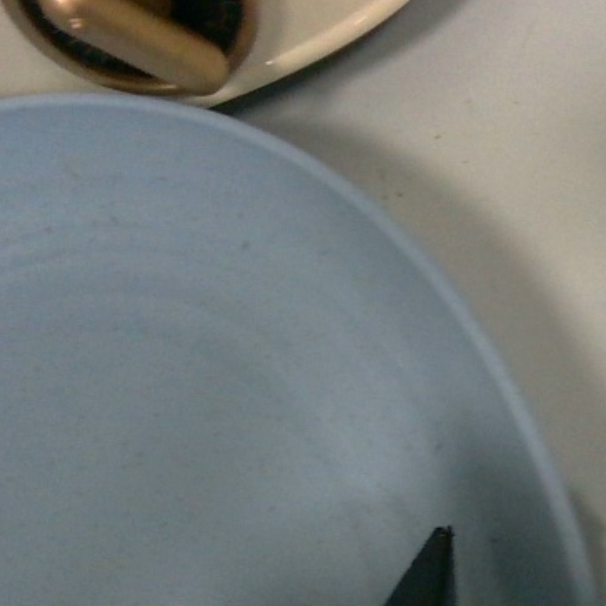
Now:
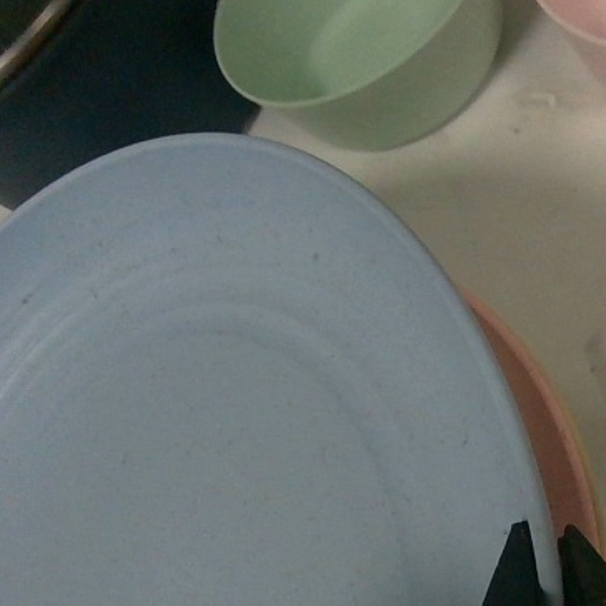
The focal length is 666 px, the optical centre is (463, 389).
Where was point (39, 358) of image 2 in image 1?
out of view
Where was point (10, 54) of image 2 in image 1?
out of view
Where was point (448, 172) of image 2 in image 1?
out of view
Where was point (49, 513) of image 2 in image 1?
out of view
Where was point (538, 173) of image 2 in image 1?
out of view
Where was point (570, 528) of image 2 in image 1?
on the gripper
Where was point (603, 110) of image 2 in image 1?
out of view
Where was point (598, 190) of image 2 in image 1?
out of view
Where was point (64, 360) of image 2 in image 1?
out of view
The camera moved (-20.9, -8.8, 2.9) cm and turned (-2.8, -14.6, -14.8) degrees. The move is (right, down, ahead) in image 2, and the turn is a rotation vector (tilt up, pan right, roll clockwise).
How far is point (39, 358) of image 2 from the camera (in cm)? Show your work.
In image 1: out of view, so can't triangulate
Depth by eye ≈ 18.1 cm
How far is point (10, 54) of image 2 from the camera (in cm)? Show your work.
In image 1: out of view, so can't triangulate
Depth by eye ≈ 22.0 cm
